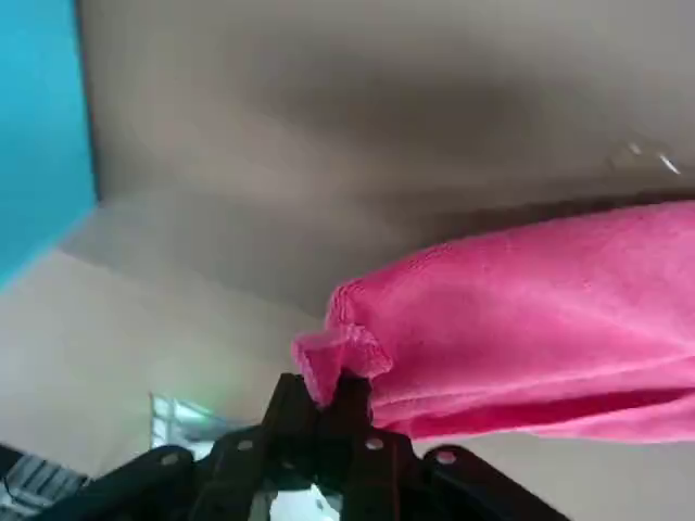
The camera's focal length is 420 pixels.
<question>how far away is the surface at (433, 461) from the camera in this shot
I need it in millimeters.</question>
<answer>Somewhere near 96 mm.</answer>
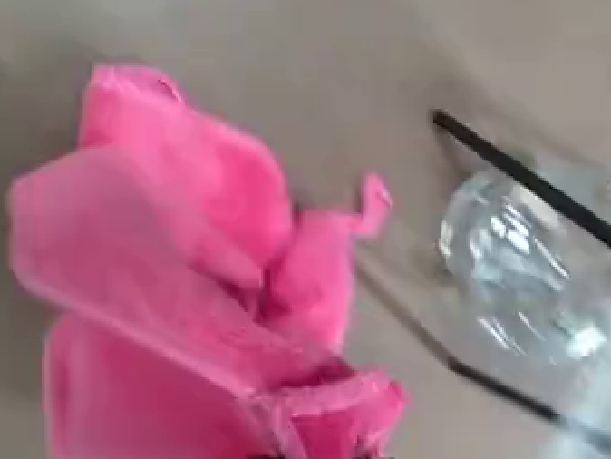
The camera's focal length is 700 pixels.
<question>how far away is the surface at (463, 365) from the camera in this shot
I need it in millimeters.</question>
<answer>Somewhere near 314 mm.</answer>
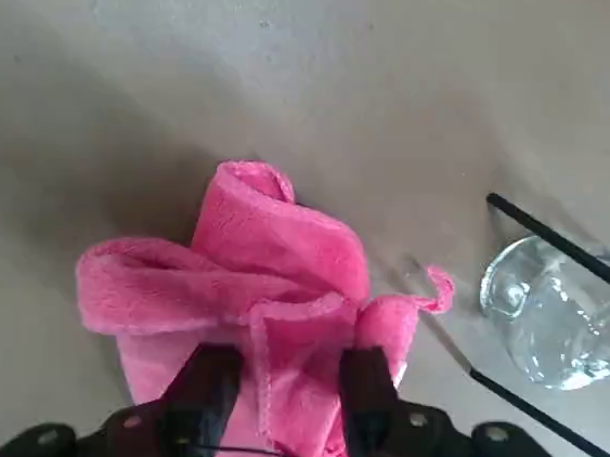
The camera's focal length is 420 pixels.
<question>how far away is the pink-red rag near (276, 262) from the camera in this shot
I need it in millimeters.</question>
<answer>Somewhere near 156 mm.</answer>
